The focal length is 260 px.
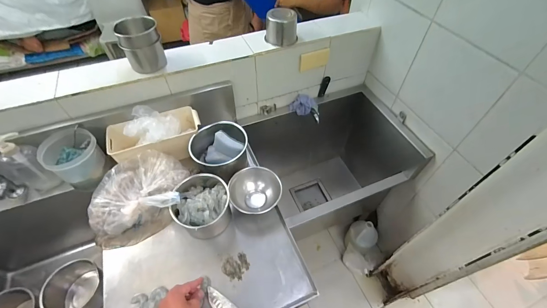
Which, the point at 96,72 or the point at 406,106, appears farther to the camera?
the point at 406,106

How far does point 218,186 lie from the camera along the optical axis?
0.750 metres

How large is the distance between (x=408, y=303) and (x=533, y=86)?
123.4 cm

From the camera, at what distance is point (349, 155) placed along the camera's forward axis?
1.389m

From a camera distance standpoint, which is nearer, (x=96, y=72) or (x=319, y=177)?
(x=96, y=72)

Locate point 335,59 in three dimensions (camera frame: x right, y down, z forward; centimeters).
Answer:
(24.1, -36.8, 100.0)

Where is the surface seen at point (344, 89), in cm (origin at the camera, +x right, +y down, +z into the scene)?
(31.8, -28.8, 115.3)

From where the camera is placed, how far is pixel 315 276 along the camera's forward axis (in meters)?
1.465

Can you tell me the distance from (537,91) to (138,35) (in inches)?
39.23

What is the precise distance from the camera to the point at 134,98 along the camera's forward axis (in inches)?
32.52

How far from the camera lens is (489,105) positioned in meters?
0.697

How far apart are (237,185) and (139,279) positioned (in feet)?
1.146

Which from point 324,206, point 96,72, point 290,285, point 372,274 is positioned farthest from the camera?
point 372,274

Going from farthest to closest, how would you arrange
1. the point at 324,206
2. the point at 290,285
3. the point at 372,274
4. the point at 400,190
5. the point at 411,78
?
the point at 372,274 → the point at 400,190 → the point at 324,206 → the point at 411,78 → the point at 290,285

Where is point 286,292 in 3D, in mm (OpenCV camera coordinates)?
(32, 345, 641)

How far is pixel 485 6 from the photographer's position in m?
0.641

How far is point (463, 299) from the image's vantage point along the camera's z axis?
4.512 ft

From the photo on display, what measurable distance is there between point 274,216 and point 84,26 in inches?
97.78

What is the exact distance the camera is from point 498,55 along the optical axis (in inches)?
25.39

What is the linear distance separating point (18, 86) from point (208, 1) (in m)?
0.939

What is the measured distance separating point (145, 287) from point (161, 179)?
0.279 m

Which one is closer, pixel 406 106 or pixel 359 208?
pixel 406 106

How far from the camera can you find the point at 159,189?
0.706m
